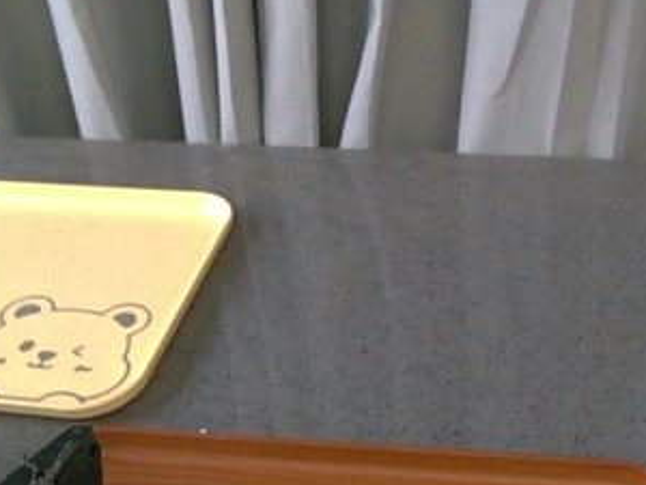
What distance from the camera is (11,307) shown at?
54.3 cm

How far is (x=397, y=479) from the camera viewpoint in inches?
15.71

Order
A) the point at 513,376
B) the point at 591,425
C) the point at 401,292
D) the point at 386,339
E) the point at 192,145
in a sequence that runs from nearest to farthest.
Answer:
the point at 591,425
the point at 513,376
the point at 386,339
the point at 401,292
the point at 192,145

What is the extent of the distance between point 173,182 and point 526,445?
36.4cm

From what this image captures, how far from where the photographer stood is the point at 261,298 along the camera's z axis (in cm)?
53.4

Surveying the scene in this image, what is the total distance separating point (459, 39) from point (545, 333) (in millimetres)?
270

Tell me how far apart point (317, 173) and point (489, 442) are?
0.304m

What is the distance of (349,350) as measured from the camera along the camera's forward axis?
1.594 ft

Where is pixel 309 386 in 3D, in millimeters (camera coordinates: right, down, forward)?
(-7, 78, 463)

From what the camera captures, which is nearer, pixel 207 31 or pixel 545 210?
pixel 545 210

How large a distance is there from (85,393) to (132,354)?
1.45 inches

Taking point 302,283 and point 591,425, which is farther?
point 302,283

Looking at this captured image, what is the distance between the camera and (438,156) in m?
0.681

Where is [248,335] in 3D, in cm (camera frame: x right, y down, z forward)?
(-4.3, 5.4, 50.3)

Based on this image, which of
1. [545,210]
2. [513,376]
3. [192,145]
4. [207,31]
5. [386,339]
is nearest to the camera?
[513,376]

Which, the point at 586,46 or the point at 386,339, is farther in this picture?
the point at 586,46

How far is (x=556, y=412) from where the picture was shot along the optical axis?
1.419 feet

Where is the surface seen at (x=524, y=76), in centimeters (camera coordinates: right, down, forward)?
(14.9, -12.3, 62.9)

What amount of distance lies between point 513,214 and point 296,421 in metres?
0.245

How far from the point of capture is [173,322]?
50.7 cm

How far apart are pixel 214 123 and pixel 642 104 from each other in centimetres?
34.3

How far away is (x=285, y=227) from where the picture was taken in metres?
0.605

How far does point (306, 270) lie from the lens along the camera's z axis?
55.6 centimetres
